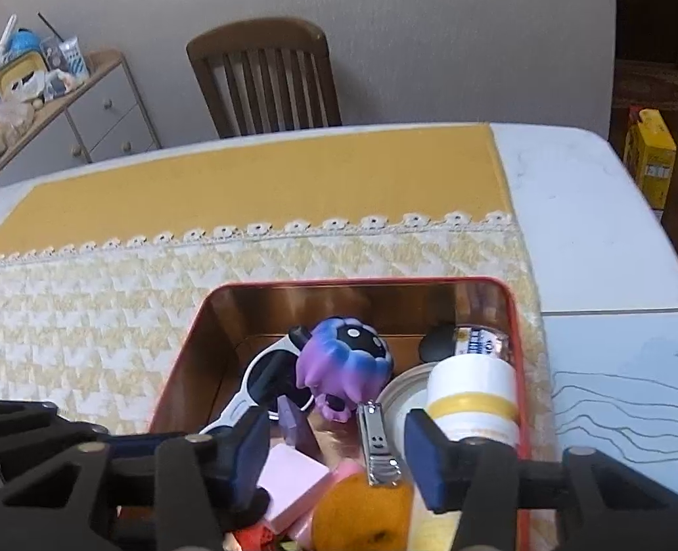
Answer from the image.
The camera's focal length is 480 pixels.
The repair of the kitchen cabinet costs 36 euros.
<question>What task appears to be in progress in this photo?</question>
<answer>A gripper appears to be reaching into a container of small objects, possibly to pick one up.</answer>
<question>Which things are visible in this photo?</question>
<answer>Visible are a red-rimmed tin, a purple-and-blue toy, a nail clipper, a pink block, a white container with a yellow band, a tablecloth, a wooden chair, a cabinet, a yellow box and a dark gripper.</answer>
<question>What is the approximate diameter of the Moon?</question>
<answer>The Moon is approximately 3,474 kilometres in diameter.</answer>
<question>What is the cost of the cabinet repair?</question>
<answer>36 euros</answer>
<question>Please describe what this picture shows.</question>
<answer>The picture shows a dark gripper over an open, red-rimmed tin of assorted small items on a table with a patterned cloth, with a wooden chair and a cabinet in the background.</answer>
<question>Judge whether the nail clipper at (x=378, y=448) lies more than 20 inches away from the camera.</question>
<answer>No.</answer>
